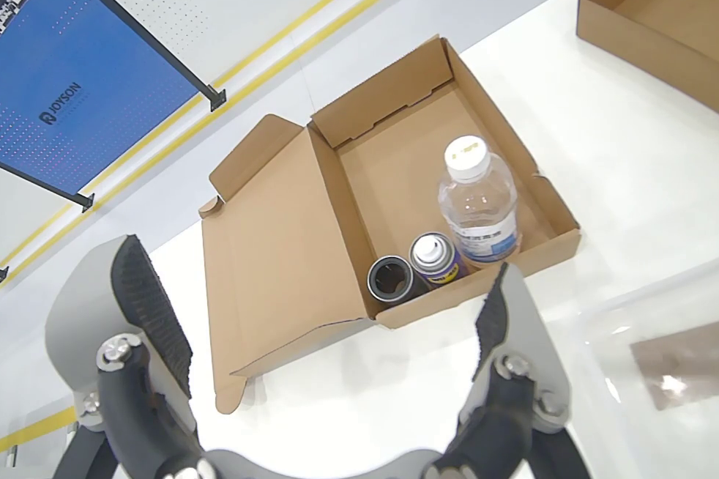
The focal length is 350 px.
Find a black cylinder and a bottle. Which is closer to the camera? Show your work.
Black cylinder: at (392, 278), depth ≈ 37.8 cm
Bottle: at (477, 187), depth ≈ 26.7 cm
Depths: 26.7 < 37.8
Closer to the camera: bottle
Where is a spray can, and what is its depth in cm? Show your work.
Location: (434, 256)
Endpoints: (415, 270), (455, 248)
Size in pixels = √((455 - 415)² + (270 - 248)²) = 46 px
Actual size ≈ 4.2 cm
Distance = focal length × actual size / size in pixels = 350 × 4.2 / 46 = 32.0 cm
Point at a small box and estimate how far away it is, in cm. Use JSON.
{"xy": [333, 195], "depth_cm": 46.6}
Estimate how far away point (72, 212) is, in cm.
292.0
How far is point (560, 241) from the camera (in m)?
0.31
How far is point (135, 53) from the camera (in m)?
2.05
